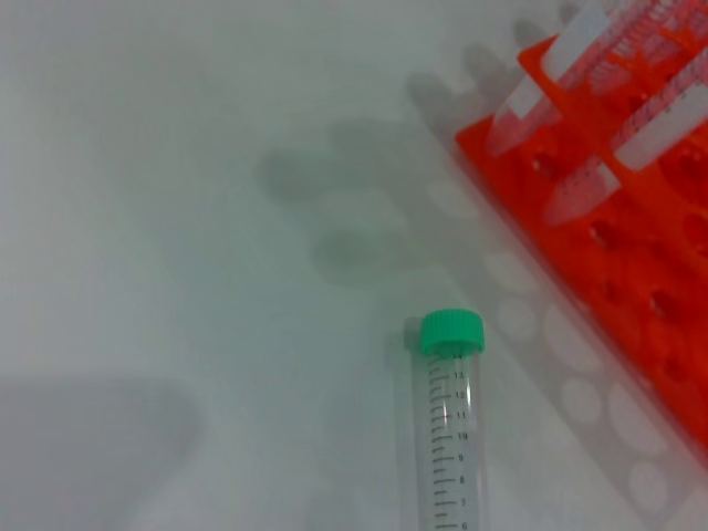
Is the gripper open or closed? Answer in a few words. Can't tell, gripper not visible
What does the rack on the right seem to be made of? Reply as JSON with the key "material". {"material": "plastic"}
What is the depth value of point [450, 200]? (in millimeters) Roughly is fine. 258 mm
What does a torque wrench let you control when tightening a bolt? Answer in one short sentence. It lets you control how much torque is applied to the bolt.
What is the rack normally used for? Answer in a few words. Holding test tubes upright
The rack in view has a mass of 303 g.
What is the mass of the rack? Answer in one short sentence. The rack has a mass of 303 g.
